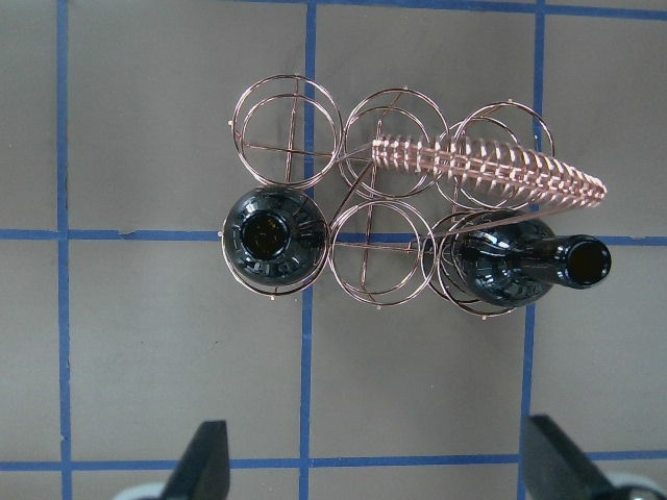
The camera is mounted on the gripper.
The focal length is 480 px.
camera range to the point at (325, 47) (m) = 0.487
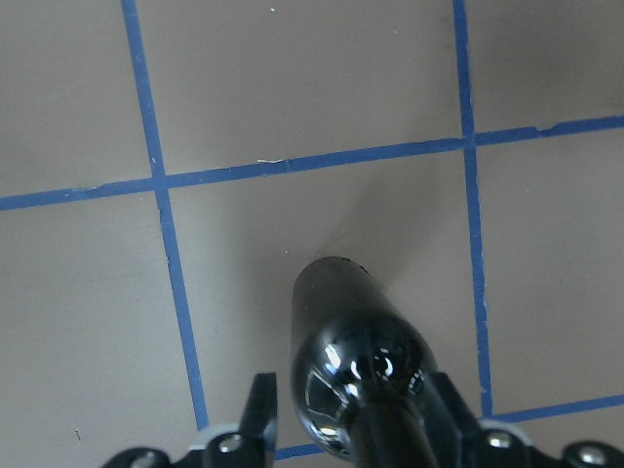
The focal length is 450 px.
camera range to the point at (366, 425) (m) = 0.161
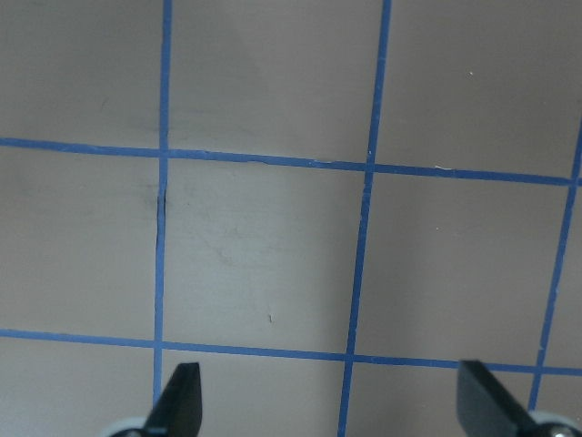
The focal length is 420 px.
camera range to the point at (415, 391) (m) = 0.537
